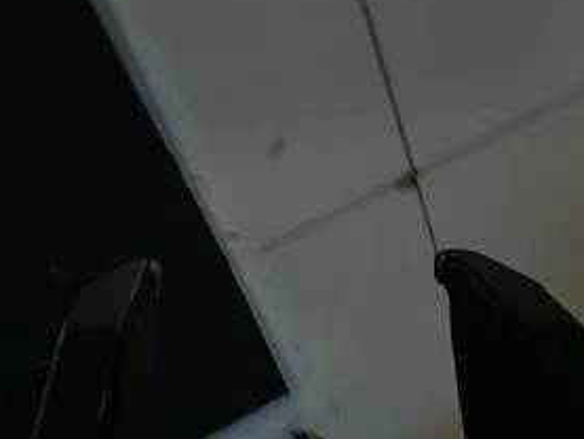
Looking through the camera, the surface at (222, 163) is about 63.1 cm away.
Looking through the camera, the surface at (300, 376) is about 74.6 cm away.
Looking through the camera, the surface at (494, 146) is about 72.9 cm away.
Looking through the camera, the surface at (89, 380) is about 7.9 cm away.
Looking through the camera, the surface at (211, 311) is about 71.1 cm away.
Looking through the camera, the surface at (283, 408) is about 76.6 cm away.
